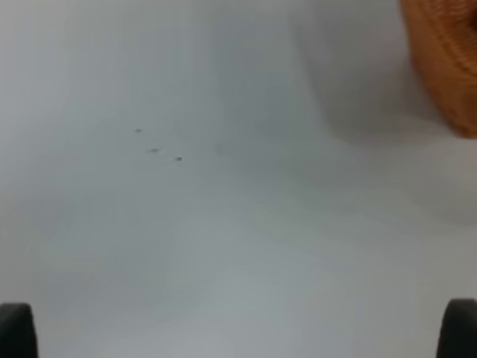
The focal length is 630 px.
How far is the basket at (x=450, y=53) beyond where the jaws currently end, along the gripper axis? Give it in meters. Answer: About 0.316 m along the axis.
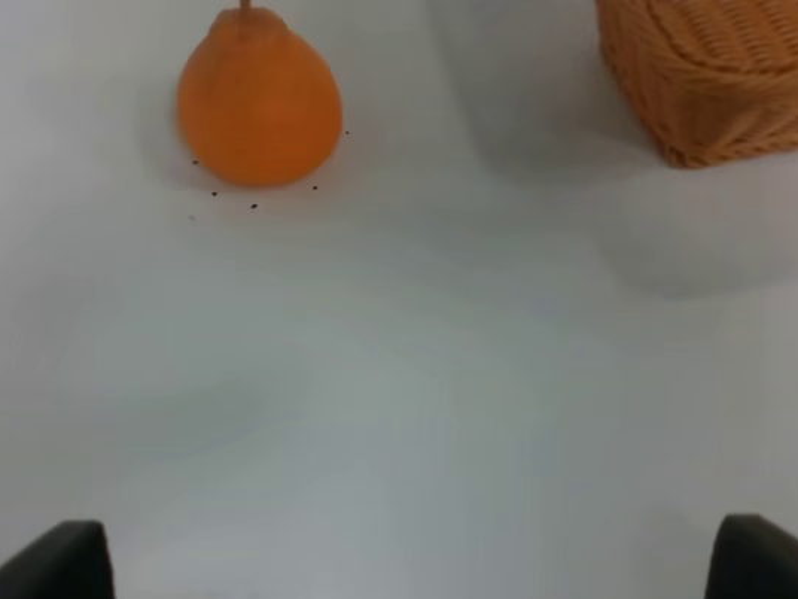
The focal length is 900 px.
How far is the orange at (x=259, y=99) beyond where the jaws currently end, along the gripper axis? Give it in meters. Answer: About 0.340 m along the axis.
